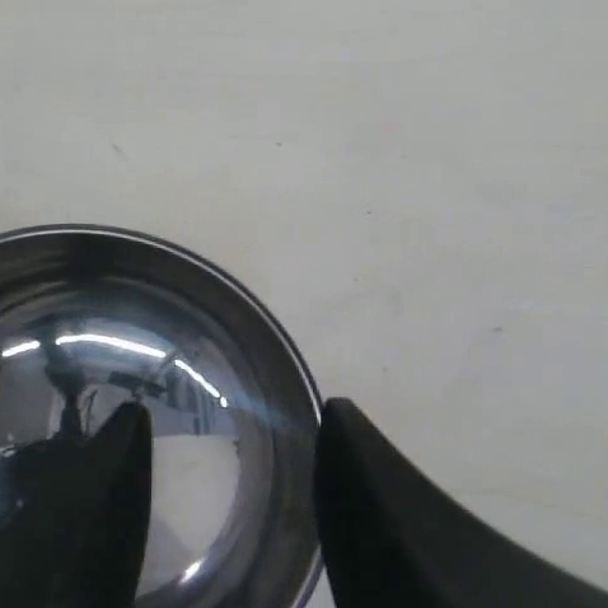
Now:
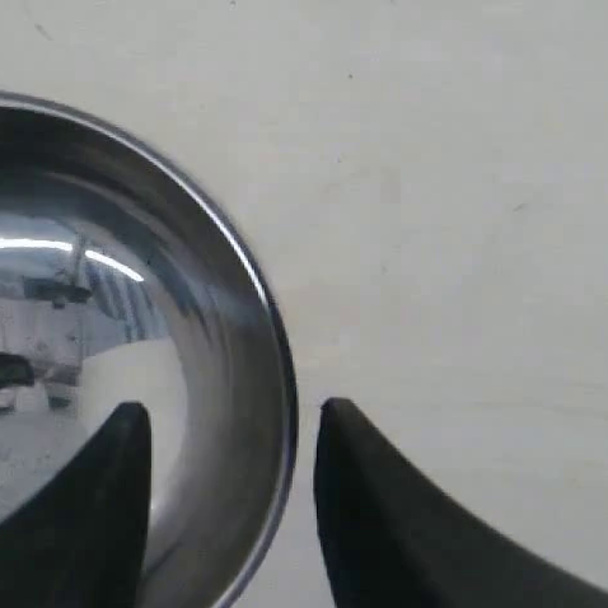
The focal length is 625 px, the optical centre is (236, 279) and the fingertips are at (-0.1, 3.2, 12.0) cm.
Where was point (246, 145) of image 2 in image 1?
[281, 256]
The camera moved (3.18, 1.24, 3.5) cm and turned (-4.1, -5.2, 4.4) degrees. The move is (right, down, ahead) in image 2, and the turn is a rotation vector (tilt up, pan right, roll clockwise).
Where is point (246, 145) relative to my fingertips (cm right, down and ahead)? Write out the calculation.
In image 1: (281, 256)
Lens distortion: small
With the camera's turn undone = (281, 256) rotated by (4.1, 5.2, -4.4) degrees = (335, 205)
Shift in x = 335 - 246 = 89 px
Pixels from centre = 335 - 236 = 99 px
Depth = (focal length × move right - pixels from centre × move ahead) / shift = (625 × 3.18 - 99 × 3.5) / 89 = (1987.5 - 346.5) / 89 = 1641 / 89 = 18.4 cm
Right of the camera = (x - centre x) × depth / focal length = (246 - 236) × 18.4 / 625 = 0.3 cm
Down from the camera = (y - centre y) × depth / focal length = (145 - 279) × 18.4 / 625 = -3.9 cm
From the fingertips = (right, down, depth) - fingertips = (0.3, -3.9, 18.4) - (-0.1, 3.2, 12.0) = (0.4, -7.1, 6.4) cm
Between the fingers? no
